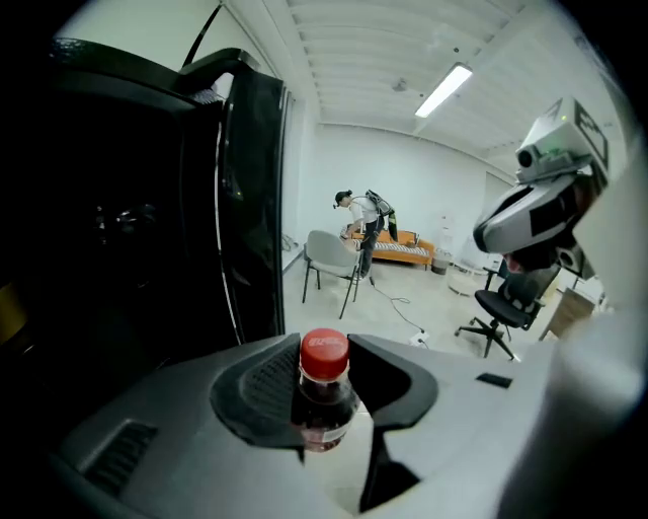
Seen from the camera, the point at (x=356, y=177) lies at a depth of two hundred ninety-three centimetres.
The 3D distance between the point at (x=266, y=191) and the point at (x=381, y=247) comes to two hundred ninety-two centimetres.
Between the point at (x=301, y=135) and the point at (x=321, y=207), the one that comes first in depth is the point at (x=301, y=135).
